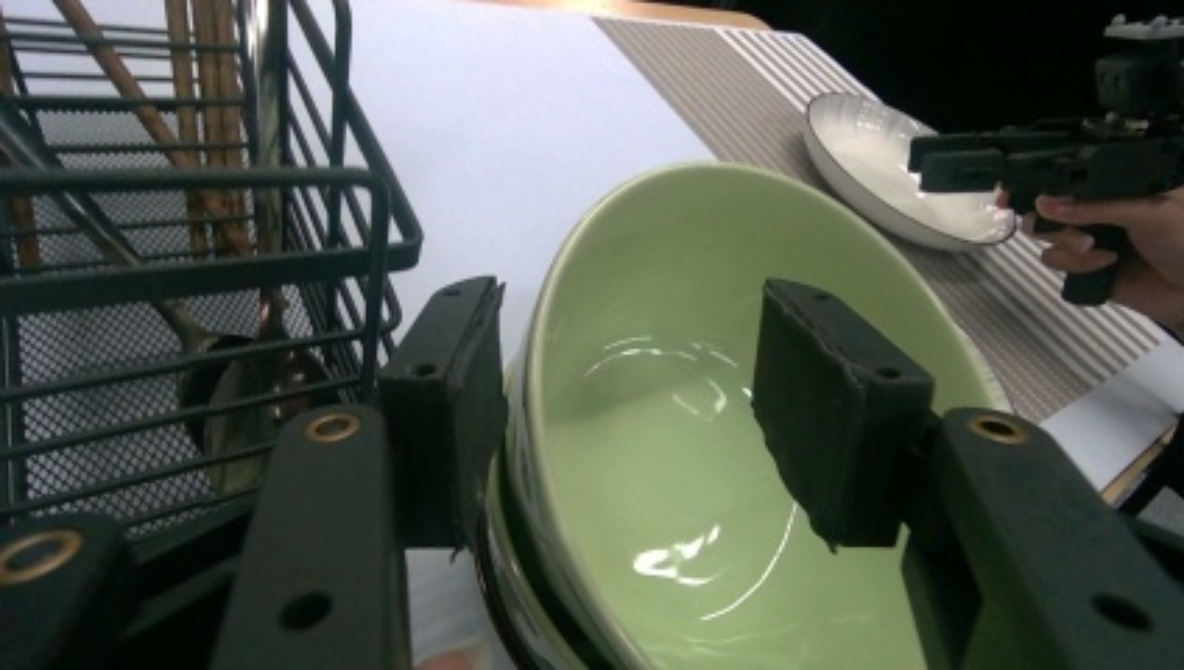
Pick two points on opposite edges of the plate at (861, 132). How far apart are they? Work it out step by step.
Physical size ≈ 17.0 cm
Edges: (807, 105), (993, 244)
Size in pixels = sqrt((993 - 807)^2 + (244 - 105)^2) = 232 px
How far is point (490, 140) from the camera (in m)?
0.358
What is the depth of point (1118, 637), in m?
0.045
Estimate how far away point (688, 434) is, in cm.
19.4
